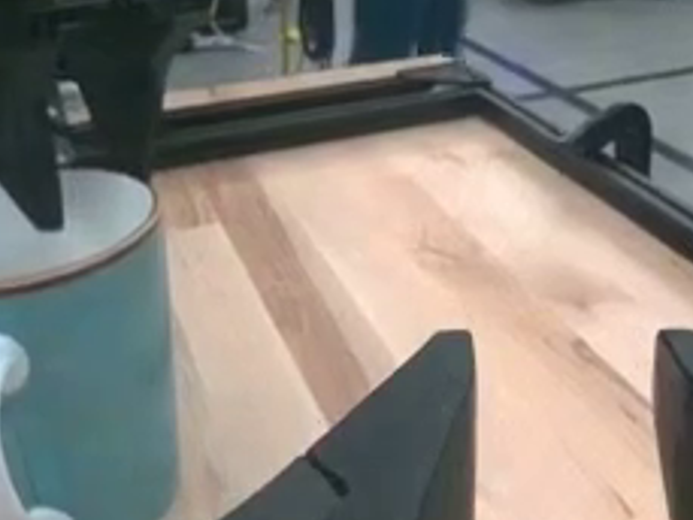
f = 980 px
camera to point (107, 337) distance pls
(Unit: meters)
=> Around 0.329 meters
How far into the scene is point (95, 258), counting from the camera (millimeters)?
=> Around 319 millimeters
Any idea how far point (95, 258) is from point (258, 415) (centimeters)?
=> Around 14.4 centimeters
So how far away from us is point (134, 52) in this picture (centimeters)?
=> Around 39.7 centimeters
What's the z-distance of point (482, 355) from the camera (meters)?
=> Around 0.464 meters
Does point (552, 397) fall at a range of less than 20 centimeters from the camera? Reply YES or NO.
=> NO
